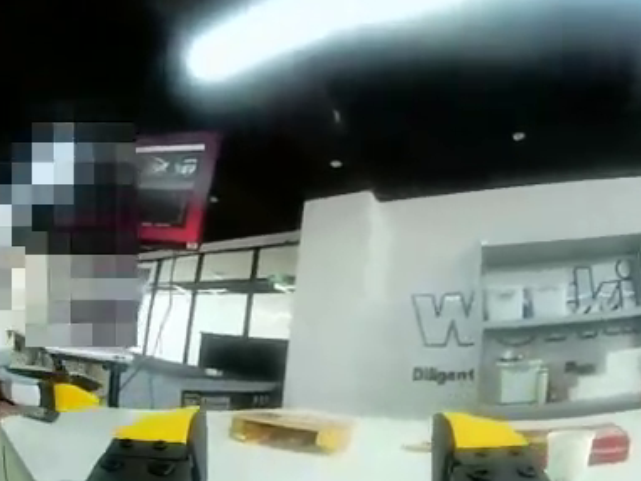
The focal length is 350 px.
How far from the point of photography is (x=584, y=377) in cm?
173.5

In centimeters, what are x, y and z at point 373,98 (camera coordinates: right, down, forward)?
(40.3, -109.1, 257.5)

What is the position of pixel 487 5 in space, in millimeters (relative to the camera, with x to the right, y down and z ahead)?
(1038, -1470, 1706)

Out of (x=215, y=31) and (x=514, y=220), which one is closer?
(x=215, y=31)

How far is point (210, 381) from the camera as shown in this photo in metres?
2.442

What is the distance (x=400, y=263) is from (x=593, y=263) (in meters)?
1.739

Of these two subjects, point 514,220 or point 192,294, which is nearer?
point 514,220

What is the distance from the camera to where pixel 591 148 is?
254.0 centimetres

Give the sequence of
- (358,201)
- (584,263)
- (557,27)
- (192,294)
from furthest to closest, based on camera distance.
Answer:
(192,294)
(358,201)
(584,263)
(557,27)

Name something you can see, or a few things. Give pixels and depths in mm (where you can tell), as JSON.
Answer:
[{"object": "pouch", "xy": [603, 443]}, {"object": "cup", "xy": [566, 449], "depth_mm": 334}]

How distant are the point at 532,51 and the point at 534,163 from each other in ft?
4.144

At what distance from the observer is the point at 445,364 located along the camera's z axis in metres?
2.608

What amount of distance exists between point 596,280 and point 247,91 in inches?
126.35

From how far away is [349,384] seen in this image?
2.841 metres

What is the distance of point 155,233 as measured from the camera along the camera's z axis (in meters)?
0.881

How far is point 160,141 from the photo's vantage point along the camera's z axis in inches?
37.94

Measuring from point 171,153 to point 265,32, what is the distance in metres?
1.386

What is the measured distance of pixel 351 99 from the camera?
2.607 metres
